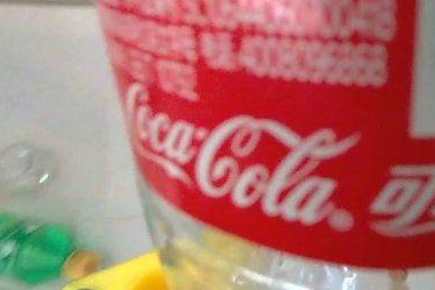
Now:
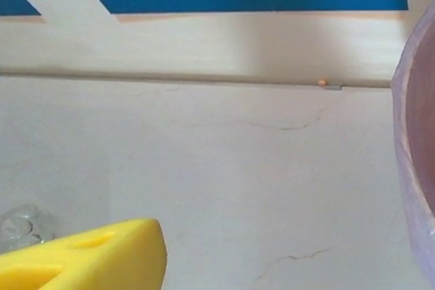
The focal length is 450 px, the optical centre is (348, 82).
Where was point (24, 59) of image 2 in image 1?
out of view
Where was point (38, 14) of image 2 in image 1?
out of view
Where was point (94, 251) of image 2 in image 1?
on the gripper
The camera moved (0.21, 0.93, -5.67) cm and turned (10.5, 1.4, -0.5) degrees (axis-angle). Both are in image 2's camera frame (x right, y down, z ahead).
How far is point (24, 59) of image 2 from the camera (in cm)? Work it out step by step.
In image 1: out of view, so can't triangulate
Depth by eye ≈ 75.8 cm
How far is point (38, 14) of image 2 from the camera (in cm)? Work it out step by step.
In image 1: out of view, so can't triangulate
Depth by eye ≈ 65.3 cm
